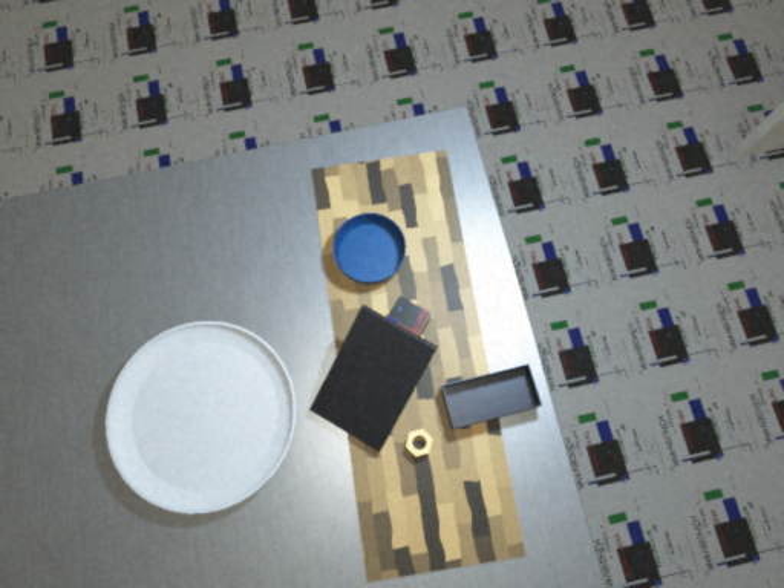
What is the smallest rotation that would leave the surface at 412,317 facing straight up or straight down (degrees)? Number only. 0
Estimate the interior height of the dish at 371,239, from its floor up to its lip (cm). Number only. 3.2
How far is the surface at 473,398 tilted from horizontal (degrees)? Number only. 0
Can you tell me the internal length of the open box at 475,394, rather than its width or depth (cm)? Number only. 12.2
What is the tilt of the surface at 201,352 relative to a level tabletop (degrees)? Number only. 0
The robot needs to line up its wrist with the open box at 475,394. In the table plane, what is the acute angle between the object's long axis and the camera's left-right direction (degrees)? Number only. 14
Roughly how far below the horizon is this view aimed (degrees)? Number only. 75
